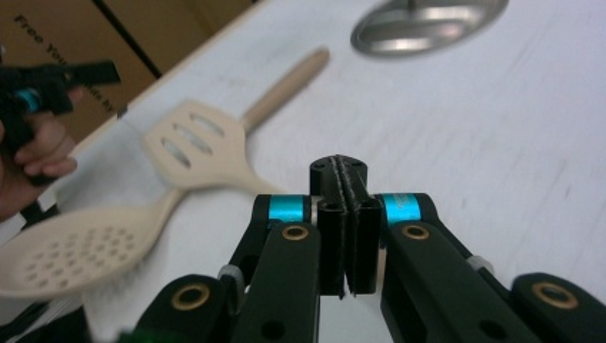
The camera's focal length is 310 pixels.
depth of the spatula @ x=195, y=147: 26 cm
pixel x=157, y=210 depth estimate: 26 cm
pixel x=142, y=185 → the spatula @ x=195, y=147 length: 10 cm
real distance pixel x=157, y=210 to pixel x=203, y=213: 5 cm
